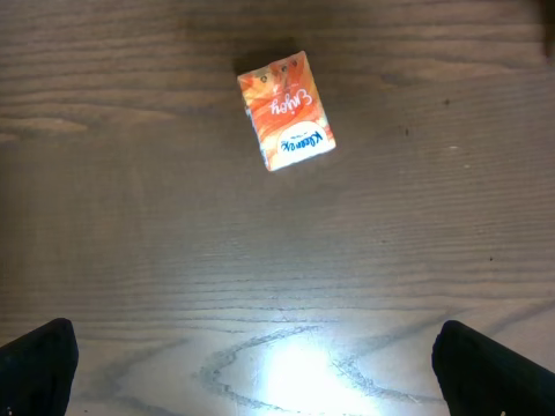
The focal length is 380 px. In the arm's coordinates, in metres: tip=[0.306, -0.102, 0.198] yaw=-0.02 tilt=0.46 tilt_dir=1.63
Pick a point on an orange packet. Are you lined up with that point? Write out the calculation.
Orange packet: at (279, 87)
Spot straight below the gripper: (261, 251)
Error right in the image ≈ 0.013 m
Error up in the image ≈ 0.123 m
Image right, in the arm's axes = (cos(yaw), sin(yaw)) = (cos(-0.02), sin(-0.02)) = (1.000, -0.020)
Image up, in the arm's axes = (-sin(yaw), cos(yaw)) = (0.020, 1.000)
Move = error right · image right + error up · image up = 0.013 · (1.000, -0.020) + 0.123 · (0.020, 1.000) = (0.015, 0.123) m
Target = tip + move = (0.306, -0.102) + (0.015, 0.123) = (0.321, 0.021) m
Length of the move = √(0.015² + 0.123²) = 0.124 m
Lined up (within 0.02 m)? 0.124 ≥ 0.02, so no
